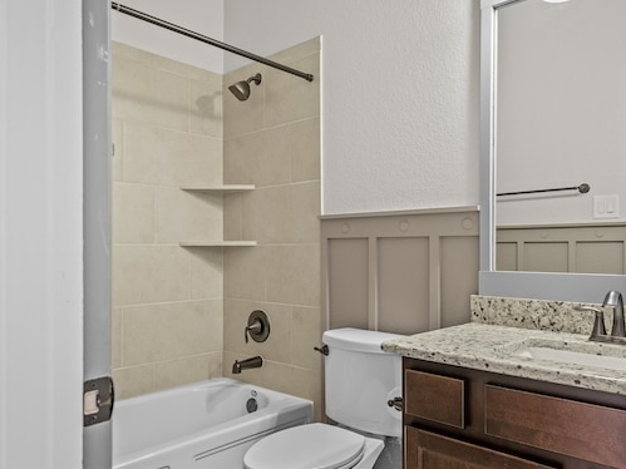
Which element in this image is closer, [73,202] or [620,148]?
[73,202]

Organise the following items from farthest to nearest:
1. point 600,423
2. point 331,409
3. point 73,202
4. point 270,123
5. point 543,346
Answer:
point 270,123
point 331,409
point 543,346
point 600,423
point 73,202

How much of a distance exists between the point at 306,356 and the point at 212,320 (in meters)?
0.63

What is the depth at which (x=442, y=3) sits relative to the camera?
193cm

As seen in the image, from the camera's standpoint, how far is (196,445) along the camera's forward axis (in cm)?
187

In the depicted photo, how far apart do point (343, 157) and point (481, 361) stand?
1216 mm

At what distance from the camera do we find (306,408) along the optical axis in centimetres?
228

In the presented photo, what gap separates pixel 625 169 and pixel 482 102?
1.63 ft

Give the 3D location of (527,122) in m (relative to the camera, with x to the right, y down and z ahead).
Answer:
(0.70, -0.37, 1.74)

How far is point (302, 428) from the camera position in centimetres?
193

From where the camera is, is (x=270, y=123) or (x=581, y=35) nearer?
(x=581, y=35)

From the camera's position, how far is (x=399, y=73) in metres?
2.05

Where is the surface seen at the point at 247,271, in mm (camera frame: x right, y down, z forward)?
(-333, 189, 2660)

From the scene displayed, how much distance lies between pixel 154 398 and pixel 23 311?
6.32ft

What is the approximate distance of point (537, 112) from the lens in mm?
1721

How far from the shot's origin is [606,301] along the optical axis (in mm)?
1455

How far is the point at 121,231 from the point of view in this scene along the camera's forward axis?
93.8 inches

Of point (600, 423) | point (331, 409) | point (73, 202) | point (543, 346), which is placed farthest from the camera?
point (331, 409)

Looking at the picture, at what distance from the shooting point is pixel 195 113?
268 centimetres

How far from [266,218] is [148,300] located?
0.69m

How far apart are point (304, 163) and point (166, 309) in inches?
38.5

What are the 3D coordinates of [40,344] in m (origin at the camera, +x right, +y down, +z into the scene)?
(-0.32, 0.13, 0.60)

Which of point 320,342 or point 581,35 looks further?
point 320,342
